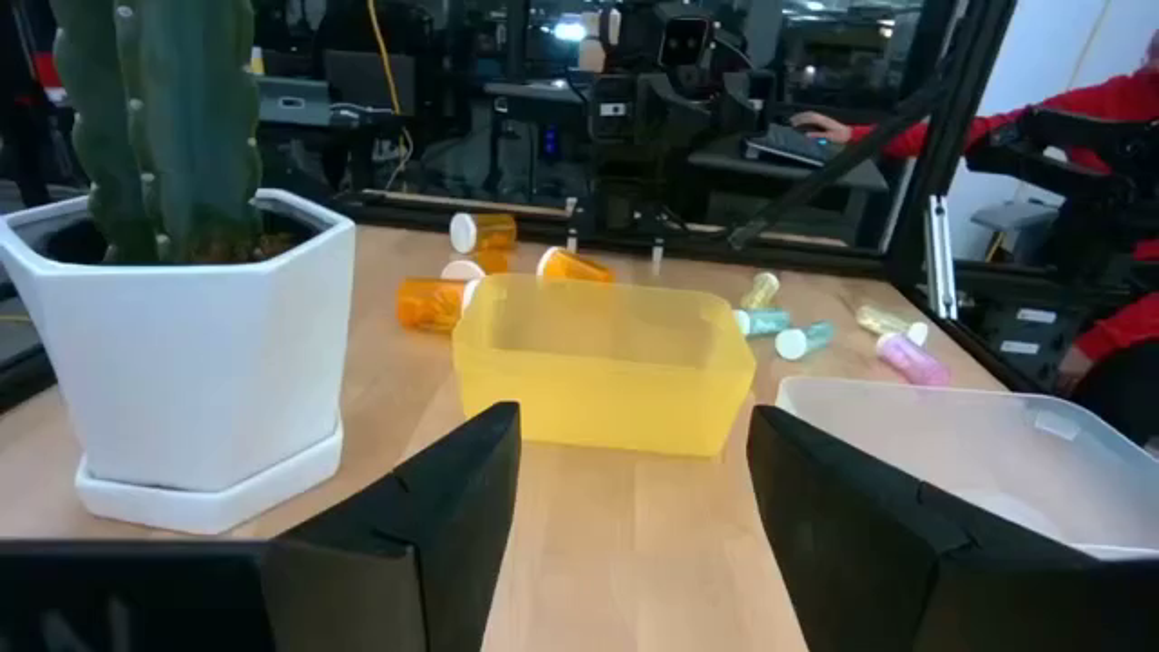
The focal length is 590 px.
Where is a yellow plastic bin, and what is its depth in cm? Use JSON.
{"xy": [622, 363], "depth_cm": 33.9}
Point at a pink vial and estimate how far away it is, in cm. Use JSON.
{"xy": [928, 373], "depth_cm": 48.4}
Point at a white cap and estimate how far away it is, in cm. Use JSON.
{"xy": [464, 232], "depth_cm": 68.0}
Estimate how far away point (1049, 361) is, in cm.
75.1
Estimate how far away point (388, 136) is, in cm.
225.5
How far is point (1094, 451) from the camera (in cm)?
33.4
